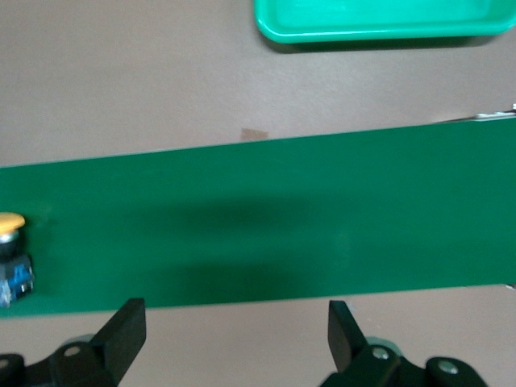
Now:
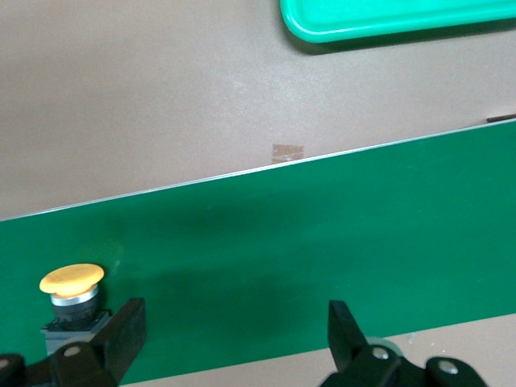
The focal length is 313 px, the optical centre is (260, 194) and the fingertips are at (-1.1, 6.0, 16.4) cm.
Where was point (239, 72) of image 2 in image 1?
[218, 63]
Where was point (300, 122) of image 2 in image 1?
[267, 111]
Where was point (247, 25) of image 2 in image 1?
[228, 23]
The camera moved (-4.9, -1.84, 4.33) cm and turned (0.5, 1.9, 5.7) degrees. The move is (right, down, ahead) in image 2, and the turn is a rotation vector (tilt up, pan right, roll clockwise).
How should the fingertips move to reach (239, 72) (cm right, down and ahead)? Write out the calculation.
Match in image 1: (218, 63)
Lens distortion: small
With the camera's turn undone = (218, 63) rotated by (-0.5, -1.9, -5.7) degrees = (195, 71)
Disparity in x = 195 - 239 = -44 px
Pixels from centre = 195 - 260 = -65 px
Depth = (focal length * move right - pixels from centre * move ahead) / disparity = (313 * (-4.9) - (-65) * 4.33) / (-44) = (-1533.7 - (-281.45)) / (-44) = -1252.25 / (-44) = 28.5 cm
Right of the camera = (x - centre x) * depth / focal length = (239 - 260) * 28.5 / 313 = -1.9 cm
Down from the camera = (y - centre y) * depth / focal length = (72 - 194) * 28.5 / 313 = -11.1 cm
Offset = (right, down, depth) - fingertips = (-1.9, -11.1, 28.5) - (-1.1, 6.0, 16.4) = (-0.8, -17.1, 12.1) cm
Would closing now pinch that exact spot? no
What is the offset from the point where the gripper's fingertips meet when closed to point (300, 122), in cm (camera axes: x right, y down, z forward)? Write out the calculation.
Match in image 1: (267, 111)
Lens distortion: small
With the camera's turn undone = (267, 111) rotated by (-0.5, -1.9, -5.7) degrees = (249, 114)
Disparity in x = 249 - 300 = -51 px
Pixels from centre = 249 - 260 = -11 px
Depth = (focal length * move right - pixels from centre * move ahead) / disparity = (313 * (-4.9) - (-11) * 4.33) / (-51) = (-1533.7 - (-47.63)) / (-51) = -1486.07 / (-51) = 29.1 cm
Right of the camera = (x - centre x) * depth / focal length = (300 - 260) * 29.1 / 313 = 3.7 cm
Down from the camera = (y - centre y) * depth / focal length = (122 - 194) * 29.1 / 313 = -6.7 cm
Offset = (right, down, depth) - fingertips = (3.7, -6.7, 29.1) - (-1.1, 6.0, 16.4) = (4.8, -12.7, 12.7) cm
Would closing now pinch that exact spot? no
